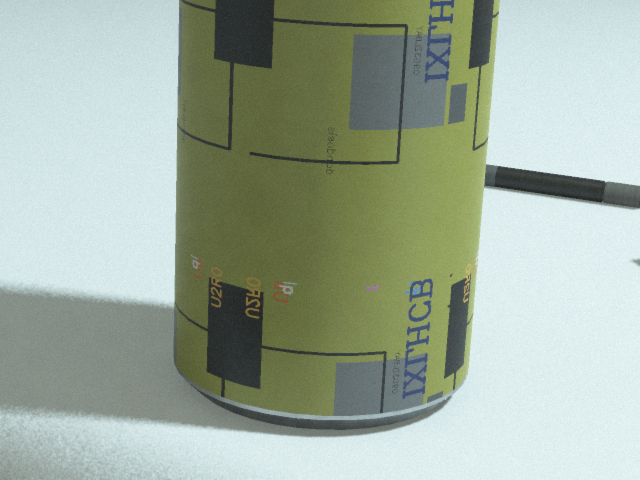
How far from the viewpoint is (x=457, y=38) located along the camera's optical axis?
0.262 m

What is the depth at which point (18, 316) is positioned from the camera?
0.335 metres

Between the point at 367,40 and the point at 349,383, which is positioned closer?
the point at 367,40

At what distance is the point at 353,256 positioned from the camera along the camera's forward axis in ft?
0.873

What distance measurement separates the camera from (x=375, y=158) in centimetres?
26.1

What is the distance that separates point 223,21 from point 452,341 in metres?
0.082

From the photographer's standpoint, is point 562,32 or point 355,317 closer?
point 355,317

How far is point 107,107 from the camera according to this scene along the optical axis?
57.2 centimetres

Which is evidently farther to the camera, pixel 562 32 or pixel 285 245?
pixel 562 32

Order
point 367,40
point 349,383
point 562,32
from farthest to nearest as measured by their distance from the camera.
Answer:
point 562,32, point 349,383, point 367,40

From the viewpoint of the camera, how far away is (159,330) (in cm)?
33.0

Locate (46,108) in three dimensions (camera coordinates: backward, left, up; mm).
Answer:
(-565, 113, 54)

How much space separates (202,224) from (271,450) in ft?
0.155

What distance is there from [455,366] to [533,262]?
11.3 cm

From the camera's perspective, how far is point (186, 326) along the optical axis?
28.8 cm

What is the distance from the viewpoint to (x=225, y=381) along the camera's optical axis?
281mm

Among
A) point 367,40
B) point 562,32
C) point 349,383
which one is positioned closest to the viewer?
point 367,40

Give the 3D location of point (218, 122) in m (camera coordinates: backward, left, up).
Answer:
(-0.267, 0.020, 0.023)

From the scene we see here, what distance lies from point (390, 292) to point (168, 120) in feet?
0.981

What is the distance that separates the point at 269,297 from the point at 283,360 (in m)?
0.013

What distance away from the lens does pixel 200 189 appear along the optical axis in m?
0.275

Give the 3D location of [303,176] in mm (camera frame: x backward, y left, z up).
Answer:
(-261, 3, 12)

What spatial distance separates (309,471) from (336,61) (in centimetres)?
7.8
